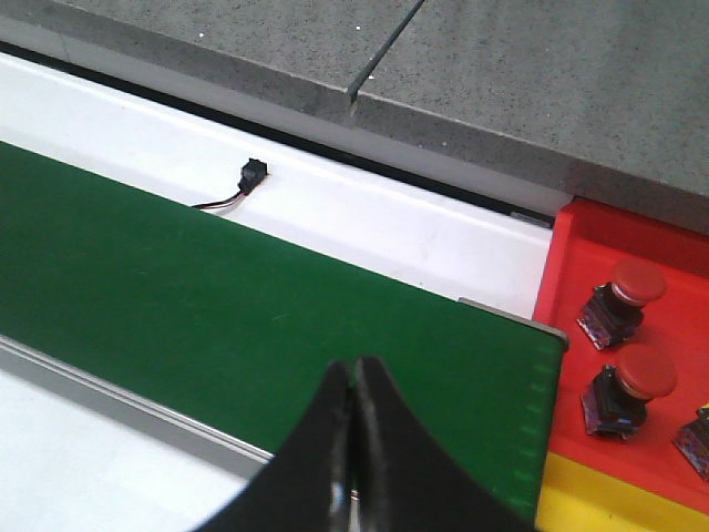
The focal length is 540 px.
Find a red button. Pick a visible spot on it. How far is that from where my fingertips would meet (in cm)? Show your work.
Where the fingertips would meet: at (364, 403), depth: about 11.7 cm
Red button: at (644, 368), depth: about 34.9 cm
Ahead = object depth - fingertip depth = 34.9 - 11.7 = 23.2 cm
Right of the fingertips: about 18.3 cm
Down from the fingertips: about 4.1 cm
Total distance = sqrt(ahead^2 + right^2 + down^2) = sqrt(23.2^2 + 18.3^2 + 4.1^2) = 29.8 cm
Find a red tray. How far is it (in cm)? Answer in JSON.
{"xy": [594, 233], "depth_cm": 50.9}
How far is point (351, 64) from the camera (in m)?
0.530
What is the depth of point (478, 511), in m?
0.063
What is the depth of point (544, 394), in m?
0.346
